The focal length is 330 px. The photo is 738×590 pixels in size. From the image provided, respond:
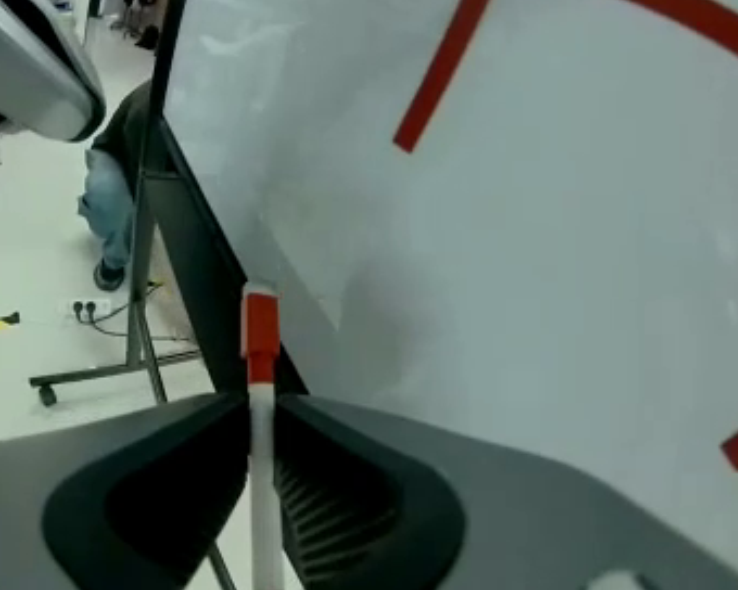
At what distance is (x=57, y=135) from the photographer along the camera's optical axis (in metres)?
0.080

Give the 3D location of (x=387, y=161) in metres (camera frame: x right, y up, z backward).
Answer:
(0.009, 0.052, -0.125)

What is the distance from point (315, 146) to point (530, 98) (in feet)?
0.325

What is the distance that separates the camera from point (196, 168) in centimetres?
26.0

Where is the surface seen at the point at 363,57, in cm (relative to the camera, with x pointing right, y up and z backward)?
(0.3, 10.0, -12.0)

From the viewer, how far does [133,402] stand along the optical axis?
2.420ft

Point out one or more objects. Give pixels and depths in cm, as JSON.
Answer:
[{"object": "red cap", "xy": [261, 324], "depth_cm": 12.6}]

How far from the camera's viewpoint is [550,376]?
0.101 m

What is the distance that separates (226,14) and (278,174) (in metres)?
0.165

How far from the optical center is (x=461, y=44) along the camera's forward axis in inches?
3.72

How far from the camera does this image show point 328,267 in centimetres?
15.8

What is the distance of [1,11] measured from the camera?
0.039m

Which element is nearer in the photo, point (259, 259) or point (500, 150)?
point (500, 150)

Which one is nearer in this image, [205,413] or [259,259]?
[205,413]

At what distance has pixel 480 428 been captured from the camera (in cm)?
11.9

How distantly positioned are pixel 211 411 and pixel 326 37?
0.169 m

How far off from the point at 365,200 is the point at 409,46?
0.211ft

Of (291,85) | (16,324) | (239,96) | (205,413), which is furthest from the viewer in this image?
(16,324)
